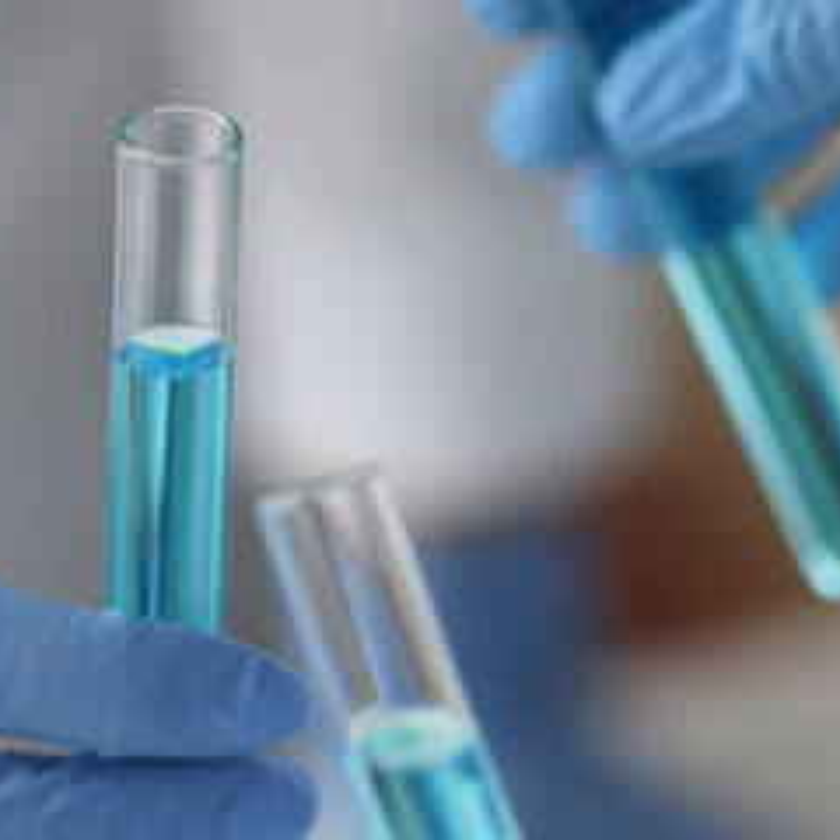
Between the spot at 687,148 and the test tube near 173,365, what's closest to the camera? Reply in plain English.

Should be the test tube near 173,365.

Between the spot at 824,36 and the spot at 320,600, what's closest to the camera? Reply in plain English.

Should be the spot at 320,600.

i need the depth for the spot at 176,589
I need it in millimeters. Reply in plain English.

The depth is 499 millimetres.

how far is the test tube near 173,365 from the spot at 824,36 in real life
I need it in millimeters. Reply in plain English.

Straight line: 141 millimetres.

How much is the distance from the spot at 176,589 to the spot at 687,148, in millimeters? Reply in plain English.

The distance is about 129 millimetres.

